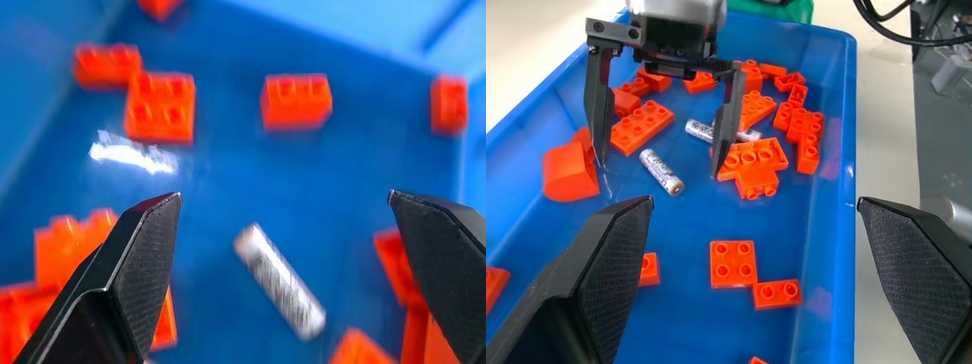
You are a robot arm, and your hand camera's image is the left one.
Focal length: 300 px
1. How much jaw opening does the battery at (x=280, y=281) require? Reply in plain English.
My estimate is 1.7 centimeters.
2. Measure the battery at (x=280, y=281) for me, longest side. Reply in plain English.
5.9 centimeters or so.
